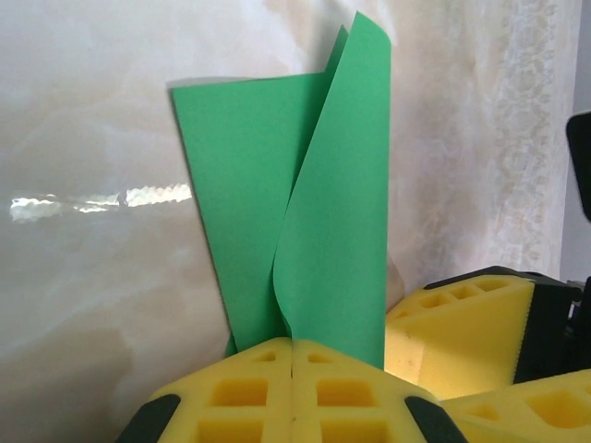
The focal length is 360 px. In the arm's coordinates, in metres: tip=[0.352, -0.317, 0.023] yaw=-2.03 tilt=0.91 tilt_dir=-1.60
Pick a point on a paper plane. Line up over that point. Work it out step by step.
Paper plane: pixel (323, 231)
Spot straight below the gripper: (292, 357)
Gap right in the image ≈ 0.013 m
Gap up in the image ≈ 0.032 m
Image right, in the arm's axes = (cos(yaw), sin(yaw)) = (cos(-2.03), sin(-2.03)) = (-0.443, -0.896)
Image up, in the arm's axes = (-sin(yaw), cos(yaw)) = (0.896, -0.443)
Move = gap right * image right + gap up * image up = 0.013 * (-0.443, -0.896) + 0.032 * (0.896, -0.443) = (0.023, -0.026) m
Goal = tip + move = (0.352, -0.317) + (0.023, -0.026) = (0.375, -0.343) m
Distance to move = sqrt(0.023^2 + (-0.026)^2) = 0.035 m
Lined up before moving (within 0.02 m)? 0.035 >= 0.02, so no
